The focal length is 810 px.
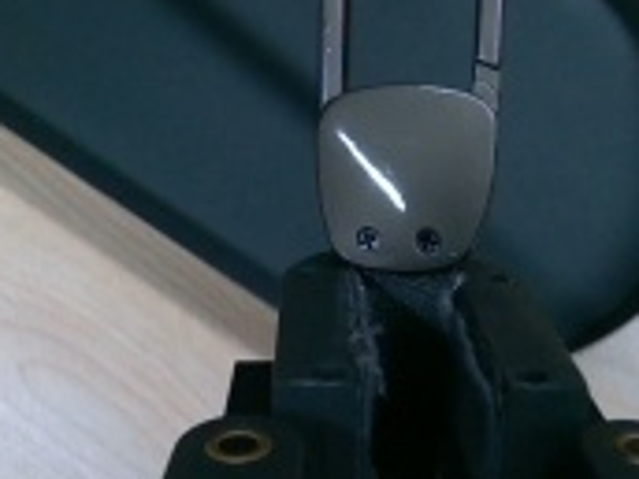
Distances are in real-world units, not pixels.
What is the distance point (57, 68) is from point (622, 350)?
192 mm

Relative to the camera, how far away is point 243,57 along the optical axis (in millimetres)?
254

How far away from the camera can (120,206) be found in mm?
243

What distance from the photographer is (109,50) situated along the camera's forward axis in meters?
0.255

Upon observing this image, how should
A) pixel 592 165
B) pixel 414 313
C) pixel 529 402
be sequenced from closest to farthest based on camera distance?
pixel 529 402 → pixel 414 313 → pixel 592 165

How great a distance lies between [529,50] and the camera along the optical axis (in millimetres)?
254

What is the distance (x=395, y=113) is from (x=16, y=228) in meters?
0.178

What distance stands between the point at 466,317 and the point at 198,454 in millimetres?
37

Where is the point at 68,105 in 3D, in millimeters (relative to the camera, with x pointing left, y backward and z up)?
(77, -252, 41)

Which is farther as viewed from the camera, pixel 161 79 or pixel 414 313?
pixel 161 79

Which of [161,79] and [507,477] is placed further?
[161,79]

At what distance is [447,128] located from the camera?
3.96 inches

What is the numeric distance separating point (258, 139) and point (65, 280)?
72 mm

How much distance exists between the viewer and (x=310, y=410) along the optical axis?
0.078m

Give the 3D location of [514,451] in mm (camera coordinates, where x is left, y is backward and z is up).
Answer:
(-19, -76, -20)

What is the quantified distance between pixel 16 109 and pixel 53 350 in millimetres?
75

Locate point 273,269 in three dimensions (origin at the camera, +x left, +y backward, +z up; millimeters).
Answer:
(14, -244, -9)

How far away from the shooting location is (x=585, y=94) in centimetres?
25.2

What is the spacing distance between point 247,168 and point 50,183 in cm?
6.0

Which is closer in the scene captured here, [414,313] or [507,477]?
[507,477]

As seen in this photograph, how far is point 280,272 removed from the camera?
0.243 metres

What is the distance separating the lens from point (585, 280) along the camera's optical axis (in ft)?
0.791

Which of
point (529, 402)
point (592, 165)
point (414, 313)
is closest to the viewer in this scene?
point (529, 402)
